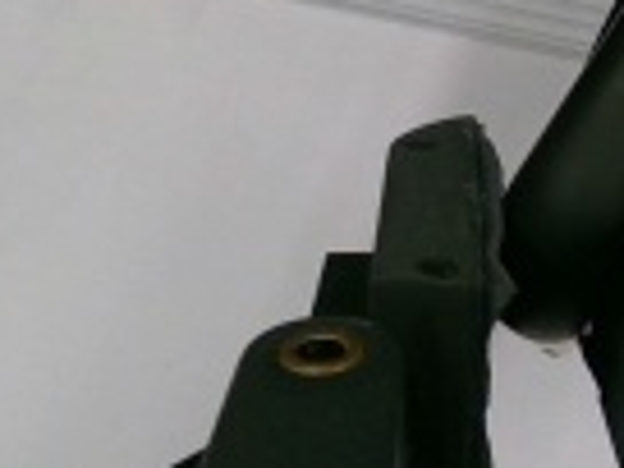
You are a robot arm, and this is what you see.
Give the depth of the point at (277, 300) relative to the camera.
33.3 cm.
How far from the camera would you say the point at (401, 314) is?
8.1 cm.
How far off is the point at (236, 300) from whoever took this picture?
33.4 cm.
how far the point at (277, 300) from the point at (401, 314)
25.3 cm.
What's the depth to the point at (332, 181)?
35.6 cm.
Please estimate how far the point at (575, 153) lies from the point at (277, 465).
4.6 cm.
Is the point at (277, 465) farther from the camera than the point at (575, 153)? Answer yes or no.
No.
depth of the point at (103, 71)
39.2 cm.
